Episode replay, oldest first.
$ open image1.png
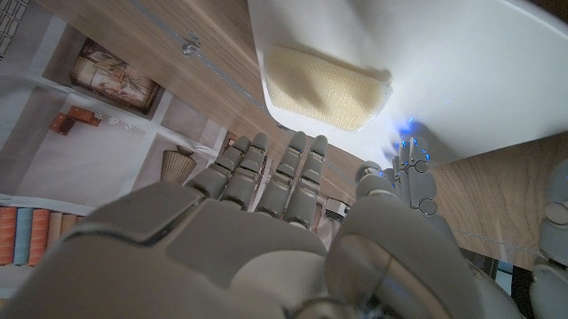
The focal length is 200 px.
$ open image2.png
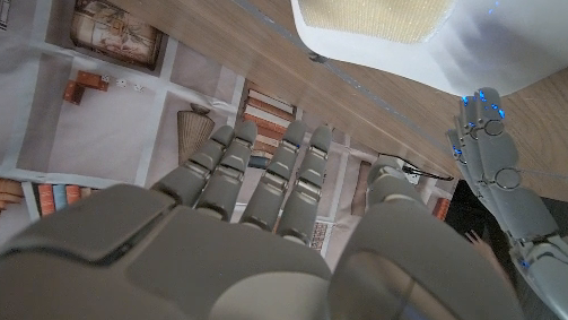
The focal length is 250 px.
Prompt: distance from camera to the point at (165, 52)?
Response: around 482 mm

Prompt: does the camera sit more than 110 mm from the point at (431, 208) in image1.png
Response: yes

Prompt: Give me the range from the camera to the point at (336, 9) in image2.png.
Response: around 199 mm

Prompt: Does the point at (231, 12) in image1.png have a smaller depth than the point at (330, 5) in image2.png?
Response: yes

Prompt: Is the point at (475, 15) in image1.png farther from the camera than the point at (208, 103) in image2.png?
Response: no

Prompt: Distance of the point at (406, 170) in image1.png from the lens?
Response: around 177 mm

